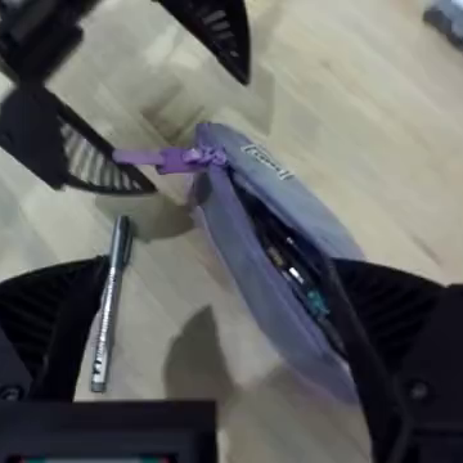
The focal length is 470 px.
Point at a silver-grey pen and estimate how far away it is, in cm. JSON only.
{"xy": [122, 230], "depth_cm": 39.7}
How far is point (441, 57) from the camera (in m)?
0.39
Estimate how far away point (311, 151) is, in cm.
39.4
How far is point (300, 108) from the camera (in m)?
0.41
